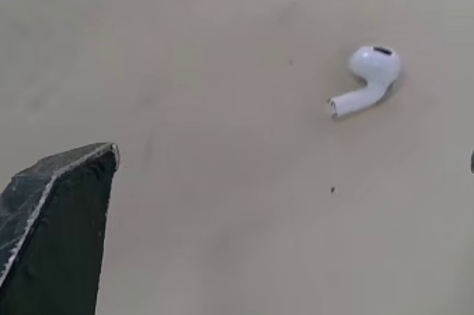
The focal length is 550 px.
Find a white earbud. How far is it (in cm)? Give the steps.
Location: (377, 65)
Edges: (352, 113), (384, 47)
Apparent size = sqrt((384 - 352)**2 + (113 - 47)**2) = 73 px
Real size ~ 2.4 cm
Depth = focal length * real size / apparent size = 550 * 2.4 / 73 = 18.1 cm
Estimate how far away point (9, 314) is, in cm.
6.0
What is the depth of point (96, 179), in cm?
9.0
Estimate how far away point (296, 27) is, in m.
0.185
